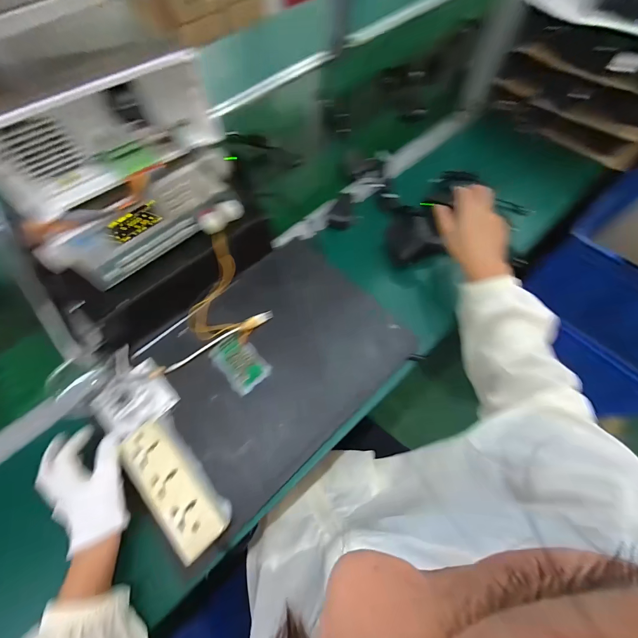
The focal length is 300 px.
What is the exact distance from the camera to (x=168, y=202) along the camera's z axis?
0.382 m

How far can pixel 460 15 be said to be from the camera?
0.825m

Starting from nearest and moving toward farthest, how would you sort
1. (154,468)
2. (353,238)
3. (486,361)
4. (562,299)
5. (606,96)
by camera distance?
(154,468) → (486,361) → (353,238) → (606,96) → (562,299)

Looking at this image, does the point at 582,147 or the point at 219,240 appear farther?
the point at 582,147

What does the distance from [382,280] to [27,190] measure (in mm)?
473

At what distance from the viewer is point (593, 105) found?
25.41 inches

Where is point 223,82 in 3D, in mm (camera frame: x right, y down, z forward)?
(-333, -826, 1037)

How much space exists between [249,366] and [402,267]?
0.313 m

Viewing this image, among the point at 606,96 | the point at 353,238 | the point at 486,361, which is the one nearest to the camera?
the point at 486,361

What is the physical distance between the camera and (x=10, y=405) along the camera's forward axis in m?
0.490

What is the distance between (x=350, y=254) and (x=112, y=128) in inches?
14.96

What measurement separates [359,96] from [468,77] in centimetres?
35.0

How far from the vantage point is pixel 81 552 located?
32.4 cm

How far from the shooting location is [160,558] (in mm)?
368

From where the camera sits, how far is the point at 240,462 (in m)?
0.406

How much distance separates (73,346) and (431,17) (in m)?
1.227

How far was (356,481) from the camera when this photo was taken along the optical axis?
19.38 inches

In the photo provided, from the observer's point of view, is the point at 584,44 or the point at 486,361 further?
the point at 584,44

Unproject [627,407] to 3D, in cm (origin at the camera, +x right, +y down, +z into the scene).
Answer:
(98.8, 28.3, 95.2)

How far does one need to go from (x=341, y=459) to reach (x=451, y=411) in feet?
1.799

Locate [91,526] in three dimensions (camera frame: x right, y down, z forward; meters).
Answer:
(-0.258, 0.236, 0.336)

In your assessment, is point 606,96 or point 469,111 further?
point 469,111

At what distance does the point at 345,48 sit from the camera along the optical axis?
94.7cm
